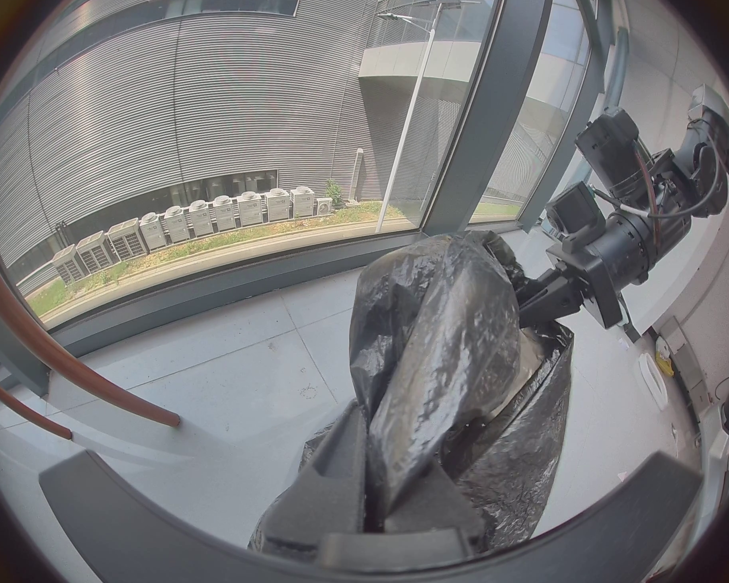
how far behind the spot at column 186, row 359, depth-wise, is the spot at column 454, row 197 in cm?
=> 35.4
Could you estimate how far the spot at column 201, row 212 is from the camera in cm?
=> 37.6
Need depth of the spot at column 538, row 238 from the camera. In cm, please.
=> 163.9
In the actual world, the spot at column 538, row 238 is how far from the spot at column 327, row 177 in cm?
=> 216.0
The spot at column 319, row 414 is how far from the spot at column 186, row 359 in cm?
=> 31.3
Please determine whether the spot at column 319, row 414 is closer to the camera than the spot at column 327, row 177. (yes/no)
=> Yes
